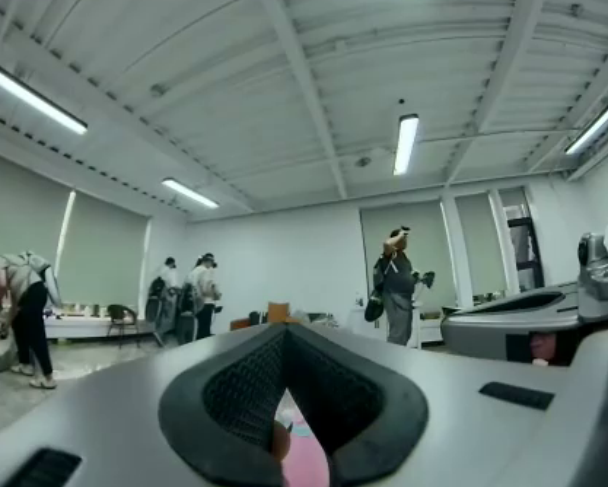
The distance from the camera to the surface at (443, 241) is 12.2 feet.
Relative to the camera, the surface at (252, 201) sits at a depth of 14.6 feet.
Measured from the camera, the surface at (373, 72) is 5.2 feet away.
